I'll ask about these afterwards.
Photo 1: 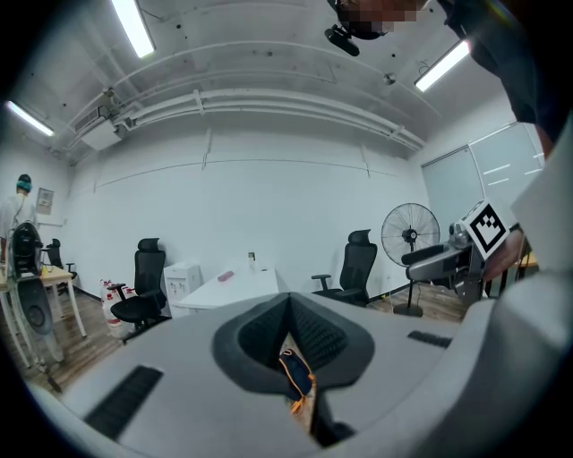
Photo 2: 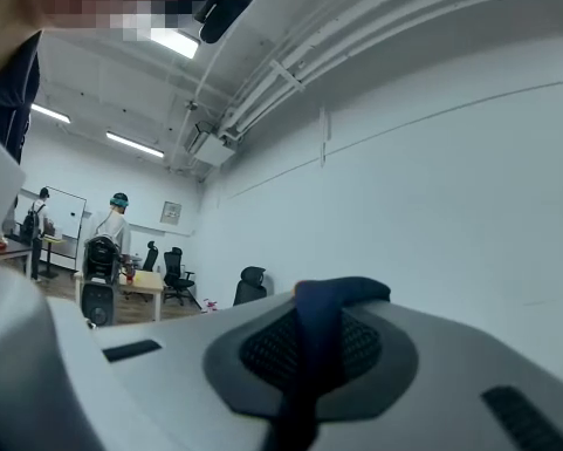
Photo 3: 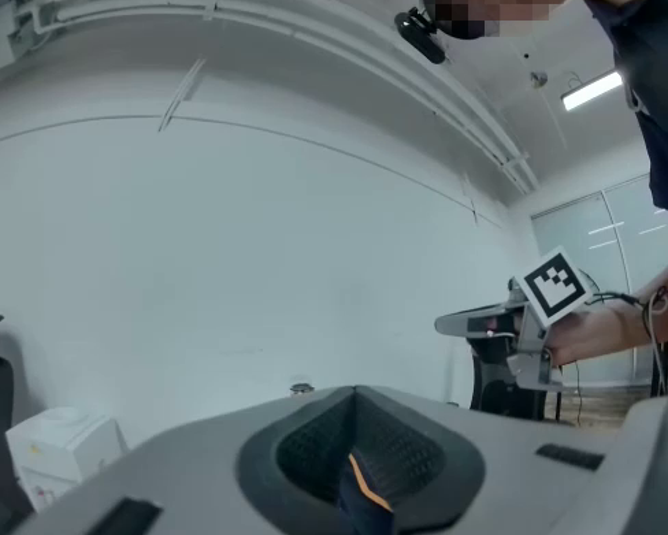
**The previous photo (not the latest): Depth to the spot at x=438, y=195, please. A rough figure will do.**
0.7 meters

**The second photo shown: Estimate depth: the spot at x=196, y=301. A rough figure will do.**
3.7 meters

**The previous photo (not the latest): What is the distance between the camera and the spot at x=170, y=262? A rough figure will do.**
3.7 meters

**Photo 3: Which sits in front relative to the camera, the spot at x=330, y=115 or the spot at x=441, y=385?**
The spot at x=441, y=385

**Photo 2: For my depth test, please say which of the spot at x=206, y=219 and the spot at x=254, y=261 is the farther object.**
The spot at x=206, y=219

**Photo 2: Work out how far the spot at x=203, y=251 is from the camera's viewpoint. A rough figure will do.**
3.7 meters

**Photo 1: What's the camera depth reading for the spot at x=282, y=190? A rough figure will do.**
1.7 meters

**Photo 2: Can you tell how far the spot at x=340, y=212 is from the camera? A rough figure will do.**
1.2 meters

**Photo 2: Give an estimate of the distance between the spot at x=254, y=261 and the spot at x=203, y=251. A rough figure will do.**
2.2 meters

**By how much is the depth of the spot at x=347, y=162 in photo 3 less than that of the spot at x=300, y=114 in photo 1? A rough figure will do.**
0.3 meters

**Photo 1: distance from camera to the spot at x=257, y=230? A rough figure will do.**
1.6 meters

